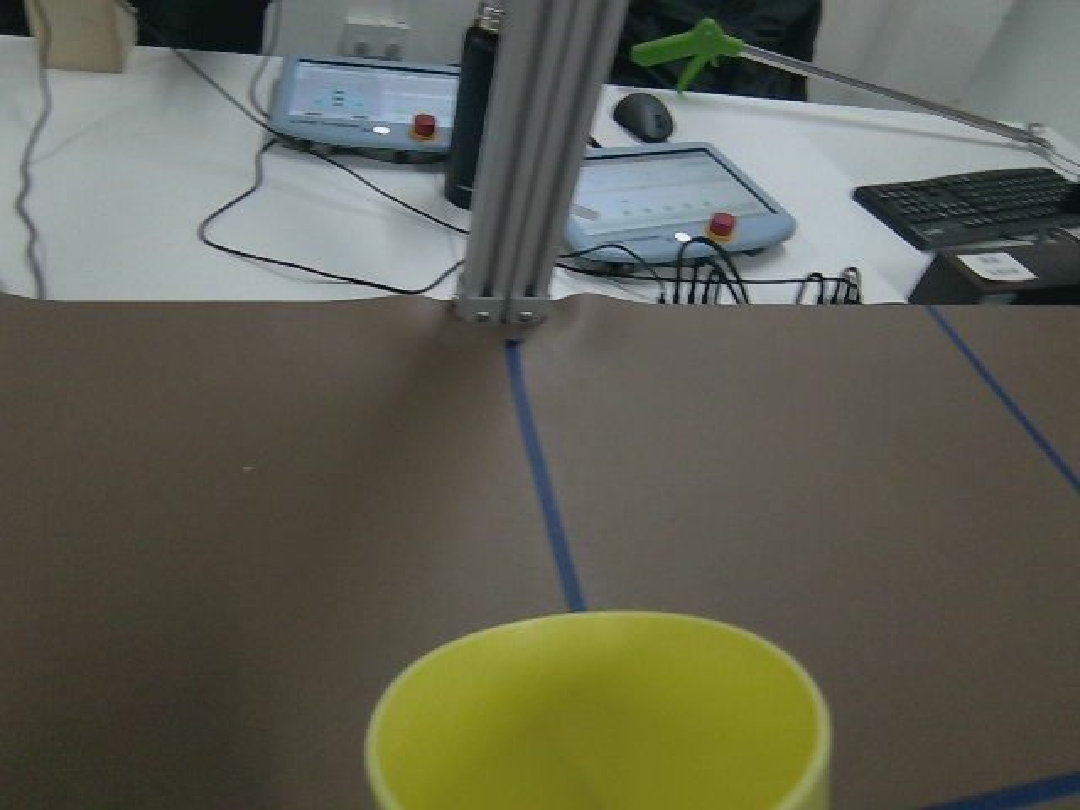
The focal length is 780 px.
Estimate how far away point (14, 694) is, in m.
0.338
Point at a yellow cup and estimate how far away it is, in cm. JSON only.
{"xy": [628, 709], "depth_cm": 16.4}
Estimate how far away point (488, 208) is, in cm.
51.4
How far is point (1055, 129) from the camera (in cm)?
133.6
